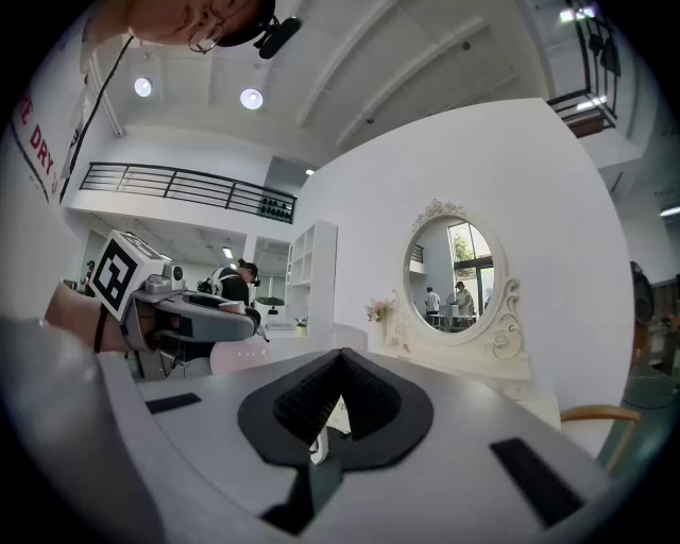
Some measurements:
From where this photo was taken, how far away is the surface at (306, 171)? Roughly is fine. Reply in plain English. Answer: About 4.4 m.
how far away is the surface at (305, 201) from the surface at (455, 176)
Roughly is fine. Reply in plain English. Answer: That's roughly 2.7 m.
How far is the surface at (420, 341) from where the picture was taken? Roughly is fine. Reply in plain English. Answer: Somewhere near 0.8 m.
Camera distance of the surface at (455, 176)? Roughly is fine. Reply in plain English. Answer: 0.7 m, roughly.
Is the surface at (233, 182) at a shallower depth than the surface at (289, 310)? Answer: No
